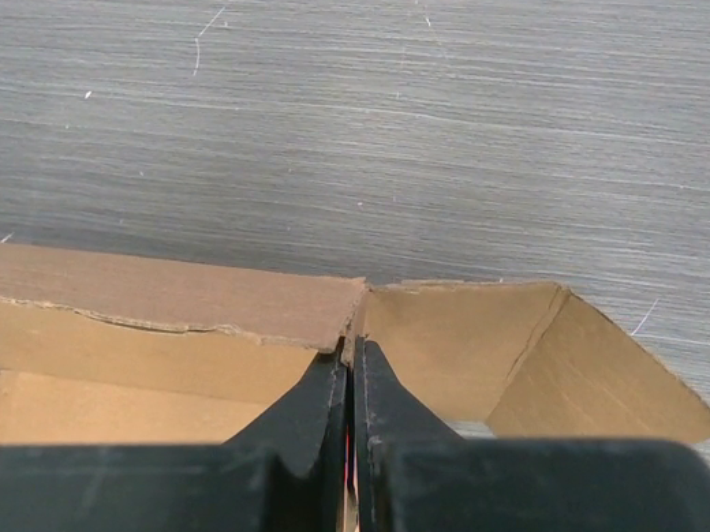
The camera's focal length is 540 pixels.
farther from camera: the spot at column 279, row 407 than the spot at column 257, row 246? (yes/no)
no
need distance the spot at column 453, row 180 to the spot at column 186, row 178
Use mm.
181
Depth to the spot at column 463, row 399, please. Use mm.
286
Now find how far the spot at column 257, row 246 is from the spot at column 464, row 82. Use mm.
178
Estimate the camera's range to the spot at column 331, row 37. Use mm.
380
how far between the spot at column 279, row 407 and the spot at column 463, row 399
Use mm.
210
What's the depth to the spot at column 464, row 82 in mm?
366
